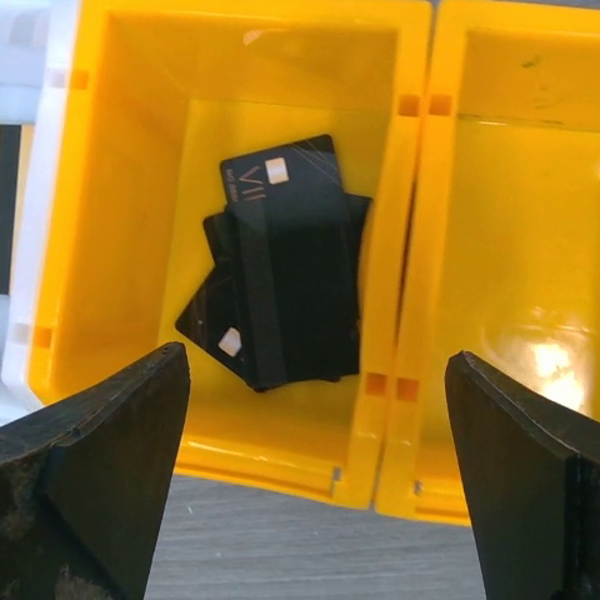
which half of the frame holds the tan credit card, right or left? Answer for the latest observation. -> left
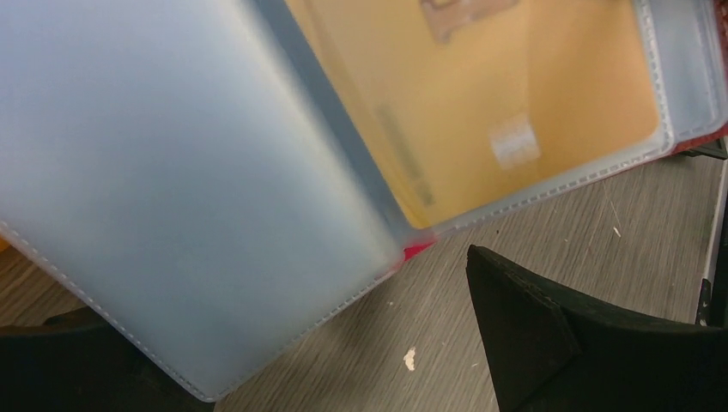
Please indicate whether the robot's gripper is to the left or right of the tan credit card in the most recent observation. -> left
